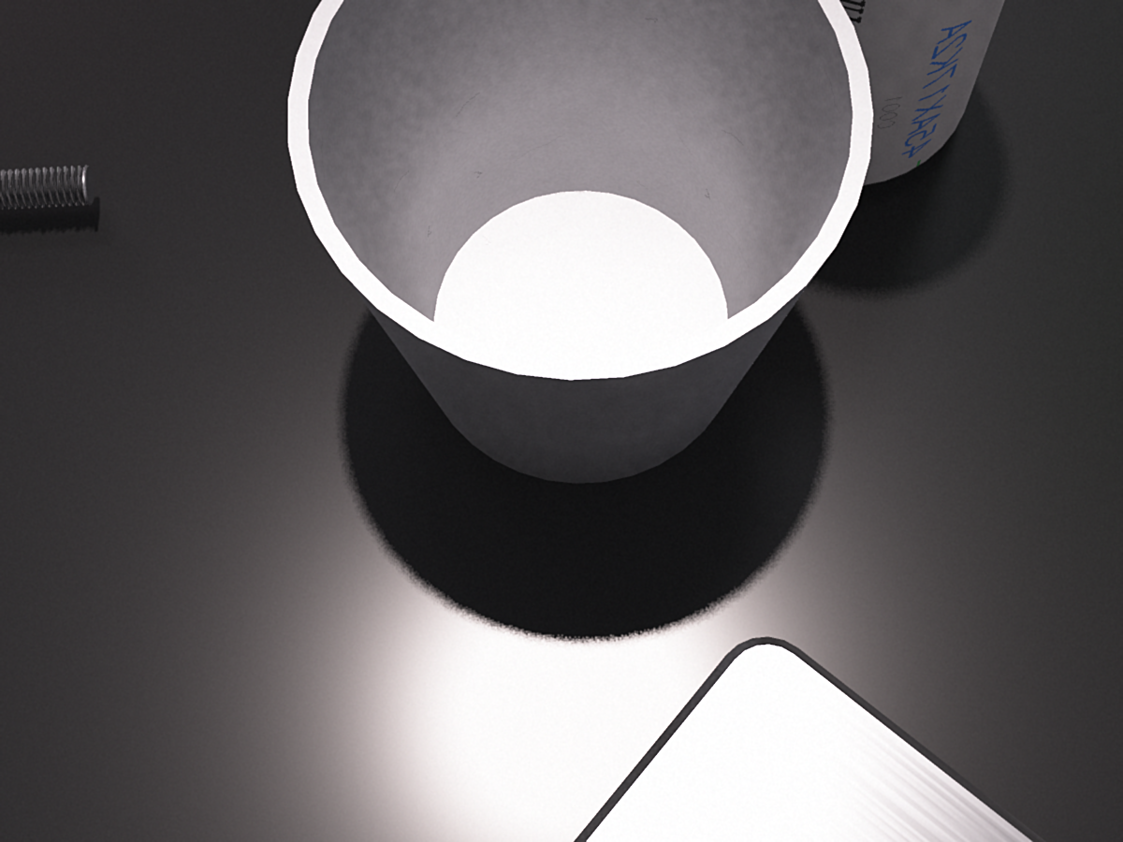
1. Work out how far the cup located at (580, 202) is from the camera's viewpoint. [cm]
~38.8 cm
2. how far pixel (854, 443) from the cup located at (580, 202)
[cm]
~7.1 cm
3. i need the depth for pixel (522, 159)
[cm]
~37.7 cm
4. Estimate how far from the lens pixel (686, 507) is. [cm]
~37.0 cm
